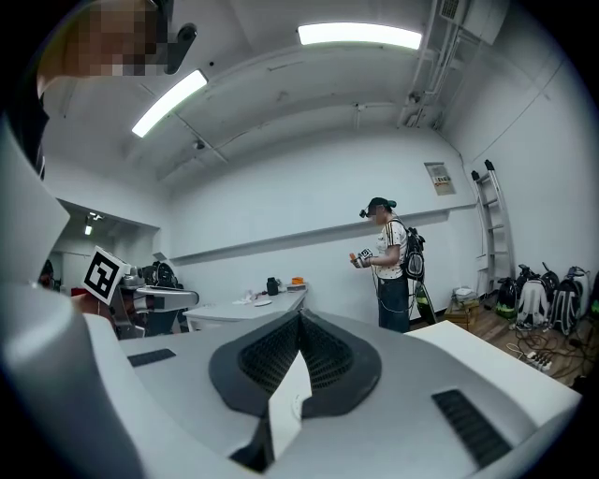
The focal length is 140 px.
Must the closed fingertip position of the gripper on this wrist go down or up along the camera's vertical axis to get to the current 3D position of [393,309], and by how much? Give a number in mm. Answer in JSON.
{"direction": "down", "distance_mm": 491}

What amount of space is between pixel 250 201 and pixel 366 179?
5.584 ft

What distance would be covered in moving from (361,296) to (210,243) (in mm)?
2422

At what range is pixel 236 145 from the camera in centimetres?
198.8

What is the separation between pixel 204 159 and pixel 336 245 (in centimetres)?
267.2

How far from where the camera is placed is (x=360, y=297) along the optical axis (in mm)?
1681

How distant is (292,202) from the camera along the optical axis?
1907 millimetres

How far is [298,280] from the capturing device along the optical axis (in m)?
1.785

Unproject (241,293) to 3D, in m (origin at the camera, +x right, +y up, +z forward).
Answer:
(-0.922, -0.816, 1.995)

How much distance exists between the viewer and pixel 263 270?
196.9 cm

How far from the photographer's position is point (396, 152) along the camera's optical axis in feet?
5.578

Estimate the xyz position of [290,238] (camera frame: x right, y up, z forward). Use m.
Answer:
(-0.151, 0.024, 1.953)

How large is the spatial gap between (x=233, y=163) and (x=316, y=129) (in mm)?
1542

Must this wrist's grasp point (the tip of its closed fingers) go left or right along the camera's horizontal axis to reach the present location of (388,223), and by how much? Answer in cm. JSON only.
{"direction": "right", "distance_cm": 72.0}

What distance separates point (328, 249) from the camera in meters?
1.840

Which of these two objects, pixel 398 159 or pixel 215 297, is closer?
pixel 398 159

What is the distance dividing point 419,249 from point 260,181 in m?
2.152

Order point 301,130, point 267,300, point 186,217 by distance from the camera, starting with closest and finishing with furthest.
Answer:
point 267,300 → point 301,130 → point 186,217

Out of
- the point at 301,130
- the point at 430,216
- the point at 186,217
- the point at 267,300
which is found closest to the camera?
the point at 267,300

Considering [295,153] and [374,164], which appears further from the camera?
[295,153]

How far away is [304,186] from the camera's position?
6.234 ft

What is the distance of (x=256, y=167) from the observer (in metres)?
2.105

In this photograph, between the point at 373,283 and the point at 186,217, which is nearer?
the point at 373,283

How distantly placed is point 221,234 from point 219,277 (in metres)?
0.708

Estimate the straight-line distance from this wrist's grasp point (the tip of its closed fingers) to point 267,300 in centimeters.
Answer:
141.4

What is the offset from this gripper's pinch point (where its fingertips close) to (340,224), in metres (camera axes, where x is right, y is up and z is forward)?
(0.494, 0.252, 1.637)

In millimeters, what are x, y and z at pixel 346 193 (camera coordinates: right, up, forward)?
(597, 617, 1776)
